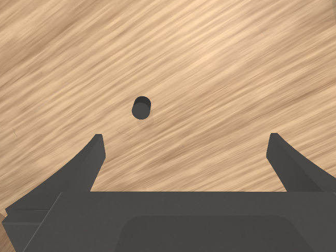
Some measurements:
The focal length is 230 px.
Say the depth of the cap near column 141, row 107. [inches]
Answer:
Around 8.8 in.
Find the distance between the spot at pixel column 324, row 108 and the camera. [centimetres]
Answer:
Close to 24.9 cm.
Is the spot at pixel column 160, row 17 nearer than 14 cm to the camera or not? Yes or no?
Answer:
no
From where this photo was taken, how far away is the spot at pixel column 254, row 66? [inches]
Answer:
Approximately 9.0 in.
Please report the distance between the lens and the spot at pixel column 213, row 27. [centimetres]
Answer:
Somewhere near 21.2 cm.
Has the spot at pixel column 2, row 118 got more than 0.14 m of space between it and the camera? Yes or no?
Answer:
yes
